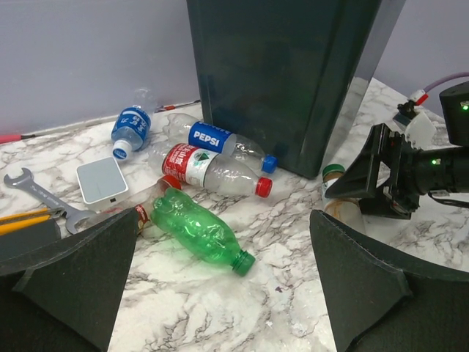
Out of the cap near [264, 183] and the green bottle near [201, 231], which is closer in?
green bottle
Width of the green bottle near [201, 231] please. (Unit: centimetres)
5.7
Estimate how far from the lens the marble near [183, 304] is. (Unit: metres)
0.361
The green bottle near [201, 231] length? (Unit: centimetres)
15.8
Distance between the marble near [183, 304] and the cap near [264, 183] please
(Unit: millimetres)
210
